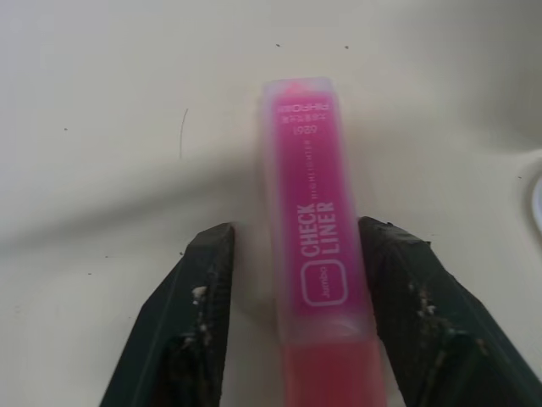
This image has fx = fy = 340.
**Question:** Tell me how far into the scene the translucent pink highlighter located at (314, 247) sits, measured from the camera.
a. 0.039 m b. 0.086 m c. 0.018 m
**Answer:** b. 0.086 m

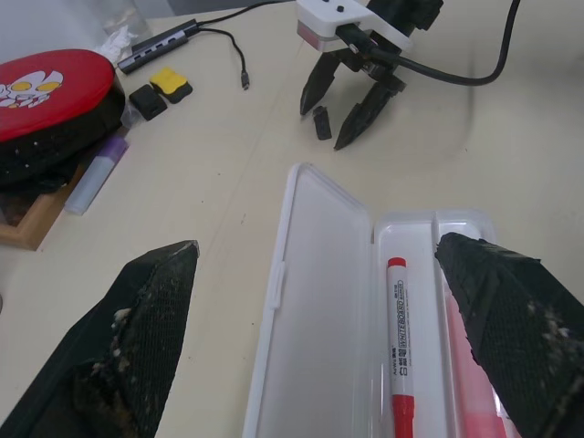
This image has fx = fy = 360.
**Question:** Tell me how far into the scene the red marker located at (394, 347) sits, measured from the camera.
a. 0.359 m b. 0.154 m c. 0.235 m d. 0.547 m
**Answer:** c. 0.235 m

